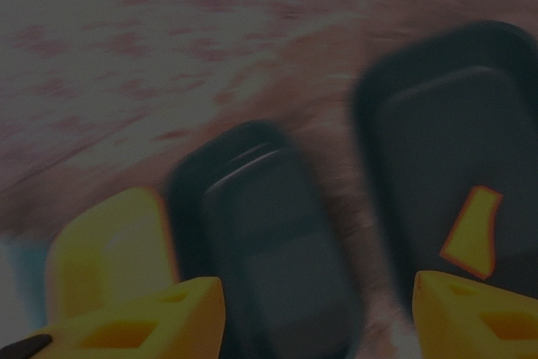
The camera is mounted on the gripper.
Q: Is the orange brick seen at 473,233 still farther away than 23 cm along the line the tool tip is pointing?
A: no
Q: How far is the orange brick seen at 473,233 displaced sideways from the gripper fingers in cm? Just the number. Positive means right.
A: 12.9
